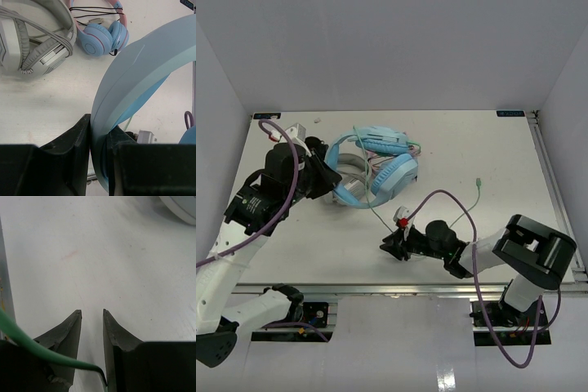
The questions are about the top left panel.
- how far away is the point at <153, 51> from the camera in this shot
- I'd say 8.4 cm.
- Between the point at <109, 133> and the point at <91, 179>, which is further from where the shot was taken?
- Probably the point at <91, 179>.
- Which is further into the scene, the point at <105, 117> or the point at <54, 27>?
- Probably the point at <54, 27>.
